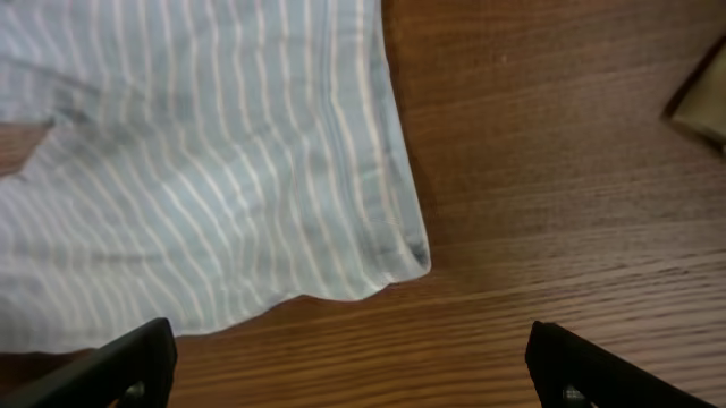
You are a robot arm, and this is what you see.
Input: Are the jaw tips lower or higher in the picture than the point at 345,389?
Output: Higher.
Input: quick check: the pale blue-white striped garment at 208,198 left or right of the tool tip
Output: Left.
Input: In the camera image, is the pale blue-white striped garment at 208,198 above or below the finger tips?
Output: Above.
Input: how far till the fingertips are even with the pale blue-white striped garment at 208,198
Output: 9.1 cm.
